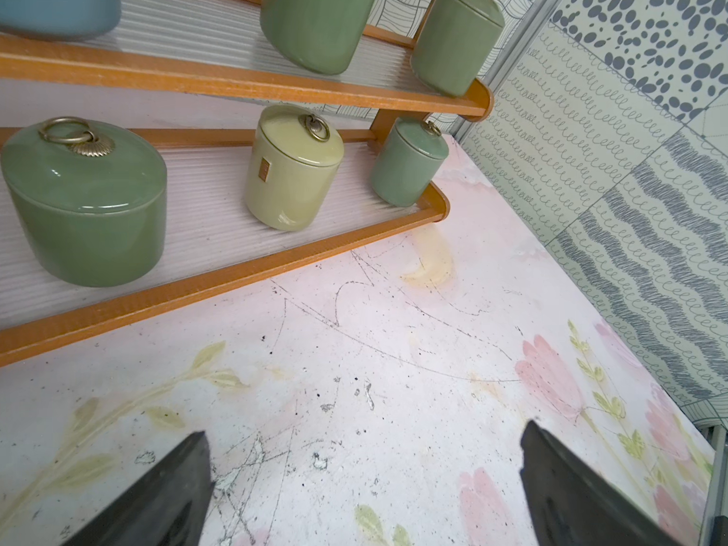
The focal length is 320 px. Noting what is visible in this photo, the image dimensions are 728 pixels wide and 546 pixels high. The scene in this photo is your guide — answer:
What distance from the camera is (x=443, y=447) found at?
0.29 meters

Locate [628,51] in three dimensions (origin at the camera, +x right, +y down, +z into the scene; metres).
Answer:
(0.462, -0.362, 0.550)

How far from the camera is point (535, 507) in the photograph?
89 mm

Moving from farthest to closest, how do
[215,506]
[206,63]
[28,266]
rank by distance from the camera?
[28,266]
[215,506]
[206,63]

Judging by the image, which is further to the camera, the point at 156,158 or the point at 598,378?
the point at 598,378

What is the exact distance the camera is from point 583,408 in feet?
1.34

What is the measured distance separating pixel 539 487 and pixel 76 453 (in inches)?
9.41

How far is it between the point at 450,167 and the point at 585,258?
32.9cm

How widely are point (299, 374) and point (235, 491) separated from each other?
86mm

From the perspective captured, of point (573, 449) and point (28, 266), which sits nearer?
point (28, 266)

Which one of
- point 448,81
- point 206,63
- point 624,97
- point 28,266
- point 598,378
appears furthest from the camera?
point 624,97

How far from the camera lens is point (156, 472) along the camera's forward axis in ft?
0.26

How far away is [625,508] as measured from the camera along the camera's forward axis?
6.5cm

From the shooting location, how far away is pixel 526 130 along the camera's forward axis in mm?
705

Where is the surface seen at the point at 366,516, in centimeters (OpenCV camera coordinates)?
(0.2, 16.4, 23.6)

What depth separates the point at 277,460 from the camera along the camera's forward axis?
9.10 inches

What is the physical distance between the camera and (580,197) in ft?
2.11

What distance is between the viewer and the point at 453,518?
0.26 meters

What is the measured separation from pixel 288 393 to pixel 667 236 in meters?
0.67

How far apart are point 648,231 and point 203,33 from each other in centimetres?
71.5

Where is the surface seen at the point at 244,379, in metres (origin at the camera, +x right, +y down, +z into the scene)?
(-0.092, 0.076, 0.252)

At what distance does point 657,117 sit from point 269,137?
649mm

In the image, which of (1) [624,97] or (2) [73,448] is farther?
(1) [624,97]
